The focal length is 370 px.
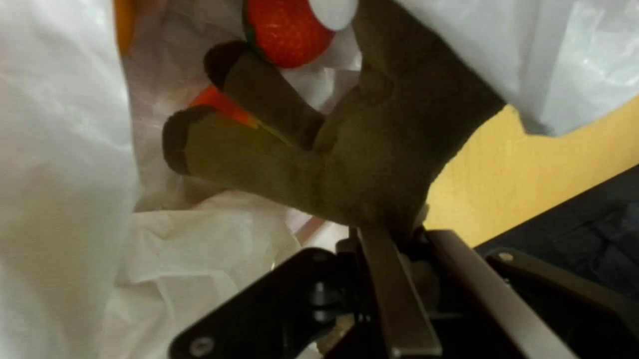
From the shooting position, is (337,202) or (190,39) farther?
(190,39)

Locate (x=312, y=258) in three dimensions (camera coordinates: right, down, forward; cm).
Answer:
(-0.3, 2.4, 11.6)

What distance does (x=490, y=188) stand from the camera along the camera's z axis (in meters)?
0.401

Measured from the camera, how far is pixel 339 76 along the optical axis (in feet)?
0.793

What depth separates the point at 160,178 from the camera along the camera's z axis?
0.841 feet

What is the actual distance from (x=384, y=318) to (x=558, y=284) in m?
0.060

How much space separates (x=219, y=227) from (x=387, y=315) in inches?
6.54

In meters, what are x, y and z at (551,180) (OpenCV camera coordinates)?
(0.269, -0.001, 0.427)

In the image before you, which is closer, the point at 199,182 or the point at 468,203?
the point at 199,182

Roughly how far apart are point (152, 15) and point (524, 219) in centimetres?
47.0

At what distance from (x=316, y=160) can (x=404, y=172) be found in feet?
0.107

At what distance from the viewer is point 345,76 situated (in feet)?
0.794

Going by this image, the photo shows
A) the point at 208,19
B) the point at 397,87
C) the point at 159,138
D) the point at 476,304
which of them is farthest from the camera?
the point at 159,138

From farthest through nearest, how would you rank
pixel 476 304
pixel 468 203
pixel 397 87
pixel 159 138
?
pixel 468 203 → pixel 159 138 → pixel 397 87 → pixel 476 304

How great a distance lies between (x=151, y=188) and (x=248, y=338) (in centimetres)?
20.6

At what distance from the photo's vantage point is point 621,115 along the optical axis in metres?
0.385

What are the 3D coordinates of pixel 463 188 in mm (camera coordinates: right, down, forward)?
(149, 7, 386)

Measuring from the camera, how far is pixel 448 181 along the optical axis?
36.9 centimetres

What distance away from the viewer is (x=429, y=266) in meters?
0.128

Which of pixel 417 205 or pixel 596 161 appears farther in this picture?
pixel 596 161

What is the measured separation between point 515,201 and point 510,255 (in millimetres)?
352

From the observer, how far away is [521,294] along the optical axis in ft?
0.380

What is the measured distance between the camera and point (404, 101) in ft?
0.378
